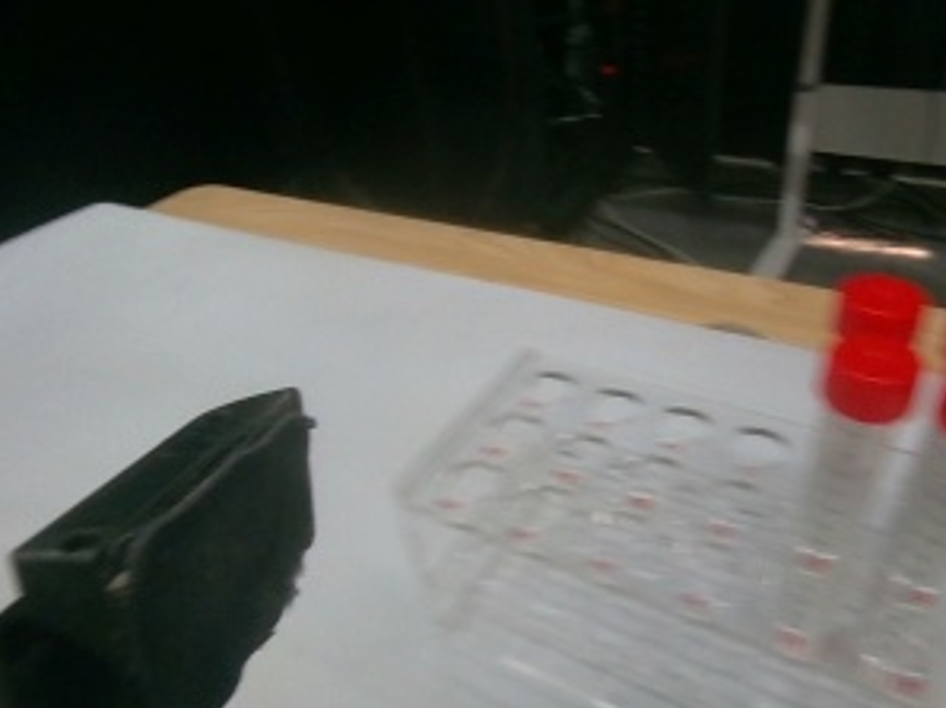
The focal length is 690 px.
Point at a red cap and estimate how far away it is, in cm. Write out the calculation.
Pixel: (874, 366)
Opposite edges: (831, 371), (911, 388)
Size in the image = √((911 − 831)² + (388 − 371)²) = 82 px
Actual size ≈ 1.6 cm
Distance from the camera = focal length × actual size ÷ size in the image = 690 × 1.6 ÷ 82 = 13.5 cm
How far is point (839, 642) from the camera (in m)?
0.16
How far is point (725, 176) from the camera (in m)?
2.12
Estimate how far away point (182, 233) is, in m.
0.53
